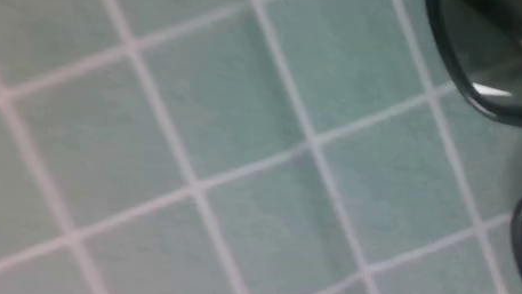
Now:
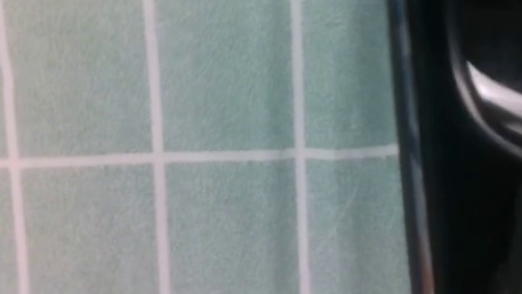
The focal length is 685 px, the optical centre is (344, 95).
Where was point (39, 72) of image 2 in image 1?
out of view
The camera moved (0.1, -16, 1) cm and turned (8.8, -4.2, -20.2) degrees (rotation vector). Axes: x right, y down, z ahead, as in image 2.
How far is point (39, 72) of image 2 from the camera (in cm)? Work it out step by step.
Same point in image 1: out of view, so can't triangulate
Depth by eye ≈ 18.8 cm
